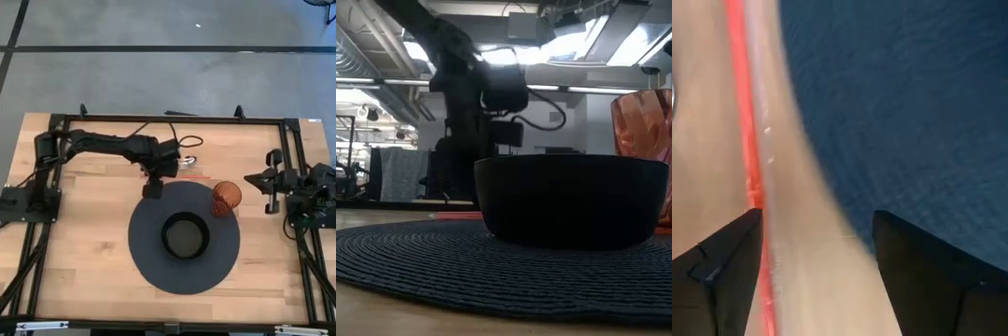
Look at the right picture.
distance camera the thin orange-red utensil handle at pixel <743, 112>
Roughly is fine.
0.12 metres
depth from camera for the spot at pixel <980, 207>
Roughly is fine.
0.14 metres
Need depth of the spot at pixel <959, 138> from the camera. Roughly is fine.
0.14 metres
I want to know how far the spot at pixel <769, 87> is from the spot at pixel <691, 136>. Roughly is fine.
0.04 metres
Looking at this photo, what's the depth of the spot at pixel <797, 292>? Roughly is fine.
0.13 metres
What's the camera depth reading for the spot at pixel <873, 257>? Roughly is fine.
0.13 metres
